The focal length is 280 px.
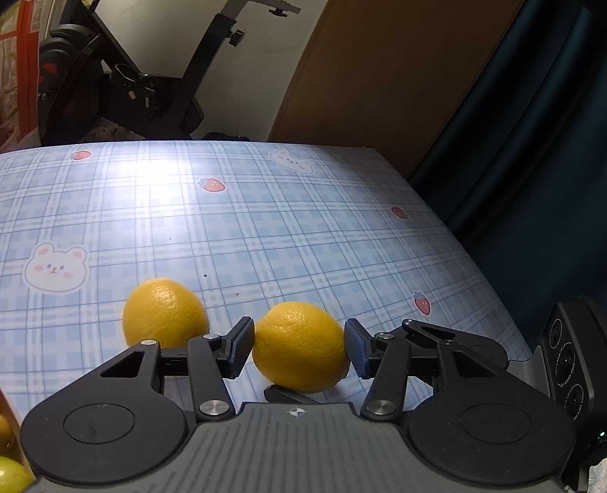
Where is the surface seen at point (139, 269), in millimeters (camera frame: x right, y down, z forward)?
(-129, 10, 205)

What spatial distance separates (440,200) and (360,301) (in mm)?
422

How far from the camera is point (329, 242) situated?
30.7 centimetres

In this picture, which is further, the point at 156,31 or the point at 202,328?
the point at 156,31

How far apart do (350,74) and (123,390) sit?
0.536 m

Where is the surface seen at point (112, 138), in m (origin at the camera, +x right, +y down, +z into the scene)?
(-0.753, -0.481, 0.897)

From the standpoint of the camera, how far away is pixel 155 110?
2.366 ft

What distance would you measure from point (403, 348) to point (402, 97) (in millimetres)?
521

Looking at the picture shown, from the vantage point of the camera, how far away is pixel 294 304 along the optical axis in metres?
0.160

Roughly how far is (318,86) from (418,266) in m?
0.359

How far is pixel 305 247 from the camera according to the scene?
0.289 m

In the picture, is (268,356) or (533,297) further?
(533,297)

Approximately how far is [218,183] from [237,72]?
0.907 m

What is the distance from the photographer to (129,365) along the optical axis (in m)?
0.078

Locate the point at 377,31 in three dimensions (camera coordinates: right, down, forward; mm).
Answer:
(136, -388, 360)

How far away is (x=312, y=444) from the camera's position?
49mm

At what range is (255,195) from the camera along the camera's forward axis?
0.311 meters

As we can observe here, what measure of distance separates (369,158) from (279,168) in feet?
0.715

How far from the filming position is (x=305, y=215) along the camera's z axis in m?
0.320

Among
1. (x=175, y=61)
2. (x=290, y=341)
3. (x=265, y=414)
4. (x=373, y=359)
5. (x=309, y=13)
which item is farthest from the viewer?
(x=175, y=61)

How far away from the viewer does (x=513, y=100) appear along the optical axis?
1.192 feet

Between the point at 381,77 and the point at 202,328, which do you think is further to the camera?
the point at 381,77

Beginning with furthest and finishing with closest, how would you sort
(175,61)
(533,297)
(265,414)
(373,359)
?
(175,61) > (533,297) > (373,359) > (265,414)
